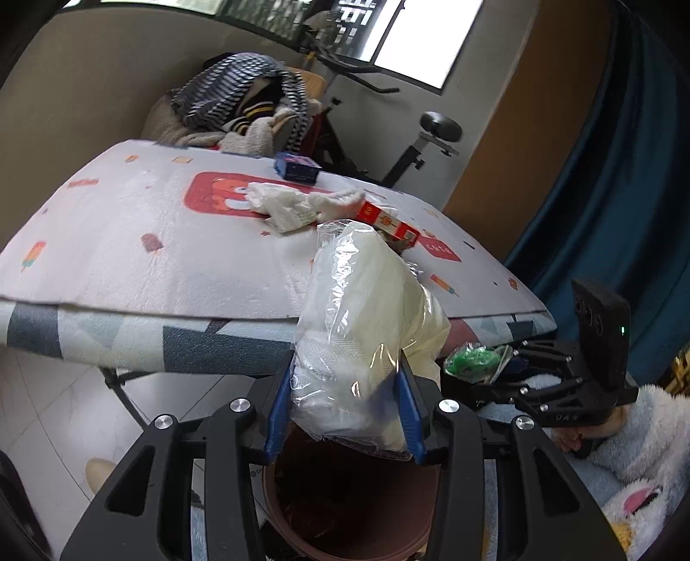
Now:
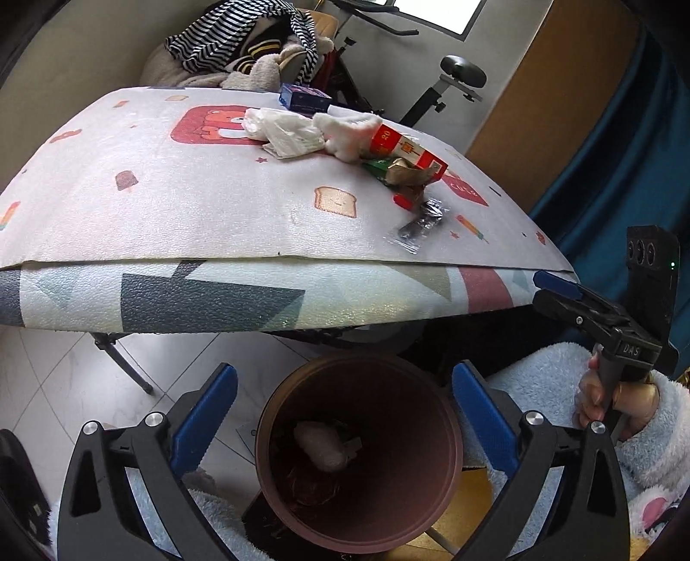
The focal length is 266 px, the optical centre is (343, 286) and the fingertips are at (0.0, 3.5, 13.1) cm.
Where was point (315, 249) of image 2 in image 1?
[315, 312]
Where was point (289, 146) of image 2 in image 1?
[288, 222]
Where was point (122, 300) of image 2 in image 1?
[164, 346]
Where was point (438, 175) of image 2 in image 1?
[412, 243]
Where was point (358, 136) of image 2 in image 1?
[345, 210]
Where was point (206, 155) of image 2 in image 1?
[217, 226]
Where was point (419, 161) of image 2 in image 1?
[396, 232]
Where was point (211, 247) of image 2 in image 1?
[234, 310]
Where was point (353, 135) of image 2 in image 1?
[341, 210]
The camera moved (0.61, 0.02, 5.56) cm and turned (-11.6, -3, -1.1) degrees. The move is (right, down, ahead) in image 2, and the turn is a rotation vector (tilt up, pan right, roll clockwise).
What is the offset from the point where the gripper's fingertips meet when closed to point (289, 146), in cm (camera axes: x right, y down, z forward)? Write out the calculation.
Same point in image 1: (288, 222)
Lens distortion: too large to triangulate
Depth ≈ 25.5 cm
Right of the camera ≈ -5.8 cm
Down from the camera ≈ -15.1 cm
Offset = (right, down, depth) − fingertips = (-5.8, -15.1, 25.5) − (0.0, 3.5, 13.1) = (-5.8, -18.6, 12.4) cm
Between the fingers? no
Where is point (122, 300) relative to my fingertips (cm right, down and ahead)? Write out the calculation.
Same point in image 1: (164, 346)
Lens distortion: too large to triangulate
Depth ≈ 11.5 cm
Right of the camera ≈ -12.9 cm
Down from the camera ≈ 0.8 cm
Offset = (right, down, depth) − fingertips = (-12.9, 0.8, 11.5) − (0.0, 3.5, 13.1) = (-12.9, -2.7, -1.6) cm
Between the fingers? no
